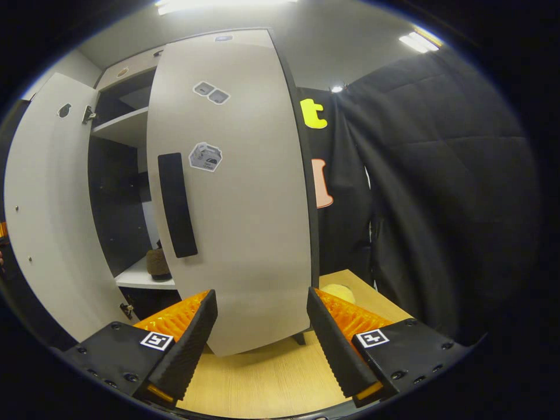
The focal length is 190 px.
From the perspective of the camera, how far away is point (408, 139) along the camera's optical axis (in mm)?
665

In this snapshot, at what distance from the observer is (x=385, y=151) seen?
0.833 metres

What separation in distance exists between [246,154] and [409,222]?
85.4 centimetres

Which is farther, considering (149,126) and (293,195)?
(293,195)

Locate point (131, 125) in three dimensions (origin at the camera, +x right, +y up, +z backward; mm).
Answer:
(-361, 247, -306)

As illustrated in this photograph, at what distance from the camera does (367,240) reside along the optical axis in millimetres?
1029

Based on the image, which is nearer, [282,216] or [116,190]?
[282,216]

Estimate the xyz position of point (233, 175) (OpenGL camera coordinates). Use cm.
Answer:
(-6.8, 5.8, -26.4)

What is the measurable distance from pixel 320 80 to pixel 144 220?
1.589m

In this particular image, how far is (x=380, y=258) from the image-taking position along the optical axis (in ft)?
3.083

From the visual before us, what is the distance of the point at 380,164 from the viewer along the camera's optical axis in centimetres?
89.7

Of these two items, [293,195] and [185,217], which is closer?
[185,217]

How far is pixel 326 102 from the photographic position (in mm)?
1075

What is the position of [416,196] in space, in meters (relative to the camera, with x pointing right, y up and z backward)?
(0.649, 0.074, -0.706)

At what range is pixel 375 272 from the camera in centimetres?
95.7

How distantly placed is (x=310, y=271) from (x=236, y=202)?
0.210m

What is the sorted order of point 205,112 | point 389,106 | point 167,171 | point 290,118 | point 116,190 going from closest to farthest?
point 167,171 → point 205,112 → point 290,118 → point 116,190 → point 389,106

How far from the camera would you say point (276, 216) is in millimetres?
301

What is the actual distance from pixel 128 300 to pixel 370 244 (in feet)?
3.893

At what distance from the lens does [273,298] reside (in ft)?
1.038

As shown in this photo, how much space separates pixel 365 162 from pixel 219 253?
3.397 feet

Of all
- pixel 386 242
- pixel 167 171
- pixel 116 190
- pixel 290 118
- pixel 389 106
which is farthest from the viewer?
pixel 386 242

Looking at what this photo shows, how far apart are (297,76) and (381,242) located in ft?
4.806
